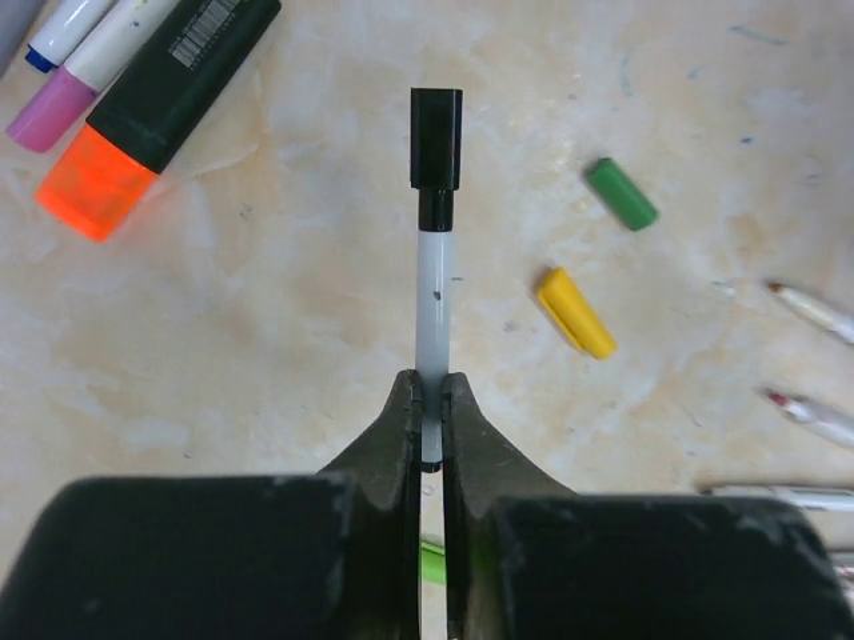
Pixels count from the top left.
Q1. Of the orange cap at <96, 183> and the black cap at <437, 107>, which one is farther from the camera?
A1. I think the orange cap.

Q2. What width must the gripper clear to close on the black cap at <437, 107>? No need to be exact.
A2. Approximately 1 cm.

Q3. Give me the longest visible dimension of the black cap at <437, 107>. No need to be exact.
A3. About 2 cm.

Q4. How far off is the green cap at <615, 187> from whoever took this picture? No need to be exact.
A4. Roughly 20 cm.

